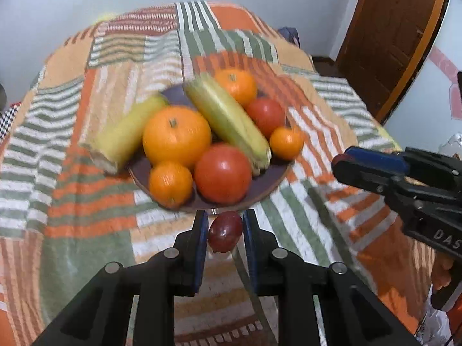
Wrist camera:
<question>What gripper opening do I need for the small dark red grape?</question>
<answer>1.8 centimetres</answer>
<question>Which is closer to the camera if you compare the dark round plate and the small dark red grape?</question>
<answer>the small dark red grape</answer>
